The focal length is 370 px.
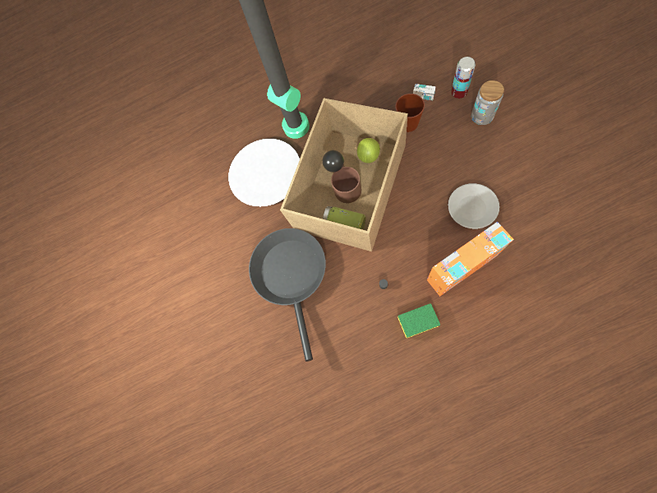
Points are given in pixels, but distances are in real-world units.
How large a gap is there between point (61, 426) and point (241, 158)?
3.326 ft

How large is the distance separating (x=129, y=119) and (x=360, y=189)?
97.4 centimetres

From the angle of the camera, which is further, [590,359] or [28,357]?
[28,357]

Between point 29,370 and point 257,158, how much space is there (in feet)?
3.342

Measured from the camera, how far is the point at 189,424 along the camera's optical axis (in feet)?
3.550

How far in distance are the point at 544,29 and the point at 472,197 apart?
67.9 centimetres

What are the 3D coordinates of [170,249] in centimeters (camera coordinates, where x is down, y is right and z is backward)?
(1.0, -53.4, -125.9)

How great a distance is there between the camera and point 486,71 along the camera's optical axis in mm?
1268

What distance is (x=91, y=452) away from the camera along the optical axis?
1103 millimetres

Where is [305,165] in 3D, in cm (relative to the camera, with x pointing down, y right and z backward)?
(-24.3, -7.0, -112.1)

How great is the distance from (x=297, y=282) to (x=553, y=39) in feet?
3.894

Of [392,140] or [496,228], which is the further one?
[392,140]

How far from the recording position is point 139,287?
123.5 cm

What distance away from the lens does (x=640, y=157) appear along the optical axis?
1.102 metres

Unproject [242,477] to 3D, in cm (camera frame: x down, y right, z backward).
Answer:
(63.2, -23.5, -101.9)

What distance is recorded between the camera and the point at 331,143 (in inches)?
50.28

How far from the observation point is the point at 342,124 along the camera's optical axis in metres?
1.224

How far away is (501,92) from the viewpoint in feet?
3.574

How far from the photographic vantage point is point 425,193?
1.174 m

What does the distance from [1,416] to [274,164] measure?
1187 mm
